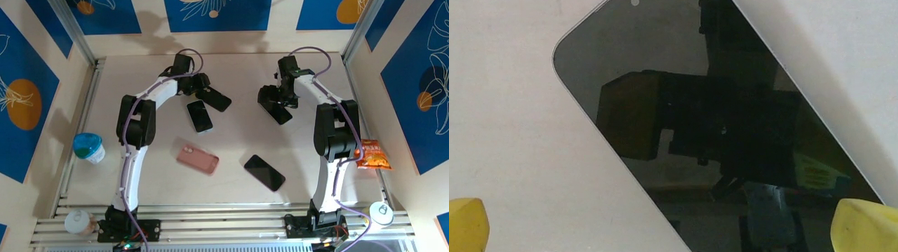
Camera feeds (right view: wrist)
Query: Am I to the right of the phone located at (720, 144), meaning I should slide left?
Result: nope
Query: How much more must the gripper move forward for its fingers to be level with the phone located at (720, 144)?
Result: 4.1 centimetres from the fingertips.
